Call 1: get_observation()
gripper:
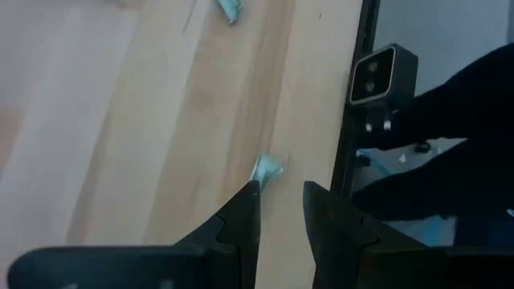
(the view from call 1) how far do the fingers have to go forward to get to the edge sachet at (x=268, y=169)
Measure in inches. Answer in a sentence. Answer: Measured along the approach axis, the fingertips are short of the edge sachet at (x=268, y=169) by 3.6 inches.
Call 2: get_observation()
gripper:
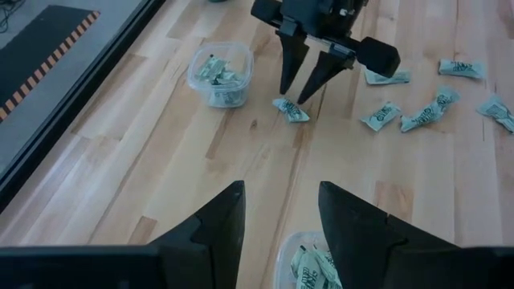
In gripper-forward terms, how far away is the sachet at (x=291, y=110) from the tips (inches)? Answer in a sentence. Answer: The remaining forward travel before the fingers are even with the sachet at (x=291, y=110) is 10.5 inches.
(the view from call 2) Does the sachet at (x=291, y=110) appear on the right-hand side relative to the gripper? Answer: yep
